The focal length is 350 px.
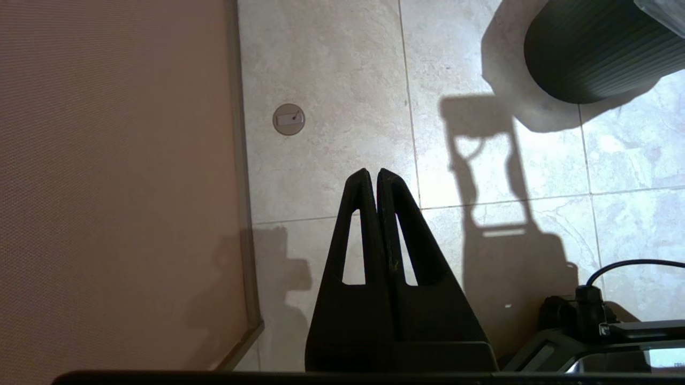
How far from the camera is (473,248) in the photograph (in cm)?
61.2

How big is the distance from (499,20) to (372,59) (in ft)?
0.81

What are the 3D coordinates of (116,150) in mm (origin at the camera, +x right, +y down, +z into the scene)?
(-185, -37, 287)

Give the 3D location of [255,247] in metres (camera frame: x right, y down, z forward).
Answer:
(-0.154, 0.093, 0.623)

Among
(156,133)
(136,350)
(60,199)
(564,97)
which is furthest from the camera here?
(564,97)

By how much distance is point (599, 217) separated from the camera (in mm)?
608

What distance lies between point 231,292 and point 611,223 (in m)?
0.65

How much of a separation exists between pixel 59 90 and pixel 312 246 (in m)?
0.44

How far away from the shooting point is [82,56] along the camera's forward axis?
25.9 cm

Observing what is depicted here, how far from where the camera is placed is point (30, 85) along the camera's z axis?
8.45 inches

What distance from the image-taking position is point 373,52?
2.097 feet

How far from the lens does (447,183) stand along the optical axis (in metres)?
0.62

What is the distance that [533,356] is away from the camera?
418mm

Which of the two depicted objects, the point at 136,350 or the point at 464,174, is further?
the point at 464,174

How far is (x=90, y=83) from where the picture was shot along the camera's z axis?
264mm

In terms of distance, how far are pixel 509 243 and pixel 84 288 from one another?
604mm

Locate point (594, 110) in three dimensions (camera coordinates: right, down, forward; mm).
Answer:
(458, -153, 619)

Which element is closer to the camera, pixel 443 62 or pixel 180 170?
pixel 180 170

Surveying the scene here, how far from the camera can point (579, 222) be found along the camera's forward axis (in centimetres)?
60.8

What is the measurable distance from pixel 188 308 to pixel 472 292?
46.2 centimetres

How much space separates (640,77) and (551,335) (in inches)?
15.07

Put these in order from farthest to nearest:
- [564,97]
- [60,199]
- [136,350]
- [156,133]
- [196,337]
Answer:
1. [564,97]
2. [196,337]
3. [156,133]
4. [136,350]
5. [60,199]

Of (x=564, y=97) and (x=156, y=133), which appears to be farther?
(x=564, y=97)
